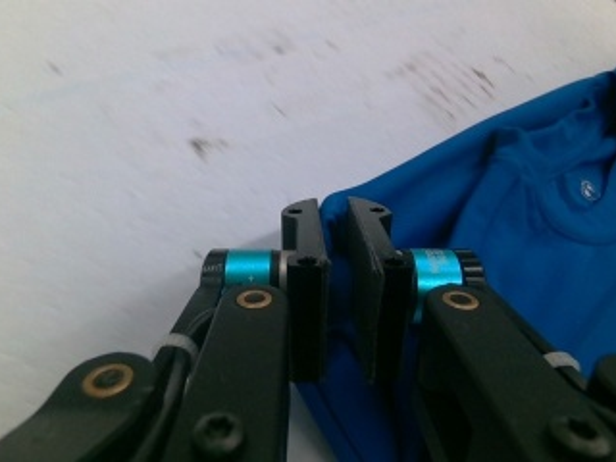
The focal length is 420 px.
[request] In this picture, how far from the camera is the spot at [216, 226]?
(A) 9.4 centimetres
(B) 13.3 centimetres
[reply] B
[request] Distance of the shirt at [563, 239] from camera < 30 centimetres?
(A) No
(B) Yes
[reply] B
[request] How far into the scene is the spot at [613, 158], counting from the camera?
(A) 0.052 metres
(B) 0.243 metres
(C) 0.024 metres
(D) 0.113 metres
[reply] B
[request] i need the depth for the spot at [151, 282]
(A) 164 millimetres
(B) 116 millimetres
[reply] B
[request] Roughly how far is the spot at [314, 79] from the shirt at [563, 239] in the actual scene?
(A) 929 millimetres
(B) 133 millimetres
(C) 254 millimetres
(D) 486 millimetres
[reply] B
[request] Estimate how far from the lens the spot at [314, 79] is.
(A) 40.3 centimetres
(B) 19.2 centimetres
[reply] B
